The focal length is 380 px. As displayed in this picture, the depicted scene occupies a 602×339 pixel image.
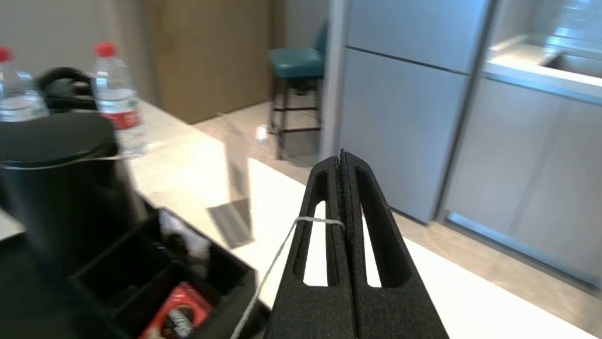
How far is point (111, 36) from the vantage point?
2.216m

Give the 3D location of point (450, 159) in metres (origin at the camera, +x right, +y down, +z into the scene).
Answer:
(0.606, -0.040, 1.506)

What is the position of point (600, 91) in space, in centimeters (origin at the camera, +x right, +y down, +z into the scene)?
(91.3, -23.9, 112.1)

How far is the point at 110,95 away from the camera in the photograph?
2.267 ft

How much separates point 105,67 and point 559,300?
1549 mm

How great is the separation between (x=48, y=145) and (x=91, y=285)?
0.509 ft

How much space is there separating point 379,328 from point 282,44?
3287mm

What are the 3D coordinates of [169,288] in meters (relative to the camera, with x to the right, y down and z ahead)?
(-0.136, 0.123, 0.387)

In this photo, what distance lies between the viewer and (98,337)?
15.59 inches

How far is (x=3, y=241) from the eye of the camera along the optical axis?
50.9 cm

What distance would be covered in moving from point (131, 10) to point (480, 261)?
2.322 m

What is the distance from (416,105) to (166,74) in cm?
177.1

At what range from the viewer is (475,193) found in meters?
1.504

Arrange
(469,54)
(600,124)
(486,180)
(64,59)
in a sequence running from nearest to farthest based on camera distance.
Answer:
(600,124), (469,54), (486,180), (64,59)

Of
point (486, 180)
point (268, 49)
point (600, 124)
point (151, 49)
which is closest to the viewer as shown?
point (600, 124)

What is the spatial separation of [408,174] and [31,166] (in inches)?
57.99

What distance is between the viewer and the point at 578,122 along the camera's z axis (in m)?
1.185

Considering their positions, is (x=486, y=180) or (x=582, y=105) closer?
(x=582, y=105)

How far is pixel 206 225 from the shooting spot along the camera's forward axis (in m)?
0.567

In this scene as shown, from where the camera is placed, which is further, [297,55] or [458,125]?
[297,55]

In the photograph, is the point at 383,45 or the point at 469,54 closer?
the point at 469,54

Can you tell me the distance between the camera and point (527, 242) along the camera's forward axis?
1.413 meters

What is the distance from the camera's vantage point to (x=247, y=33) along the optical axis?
113.36 inches
